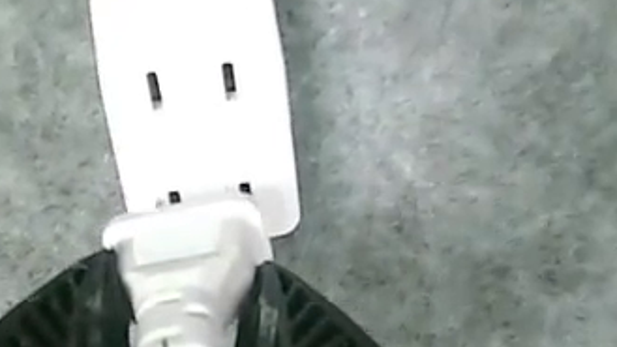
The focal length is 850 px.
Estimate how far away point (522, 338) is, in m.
0.202
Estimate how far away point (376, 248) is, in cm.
18.9
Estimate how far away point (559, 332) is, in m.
0.202
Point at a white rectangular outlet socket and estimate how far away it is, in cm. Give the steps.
Location: (184, 21)
Edges: (102, 88), (284, 62)
Apparent size = √((284 - 102)² + (88 - 62)²) = 184 px
Real size ≈ 3.2 cm
Depth = focal length · real size / apparent size = 850 · 3.2 / 184 = 14.8 cm
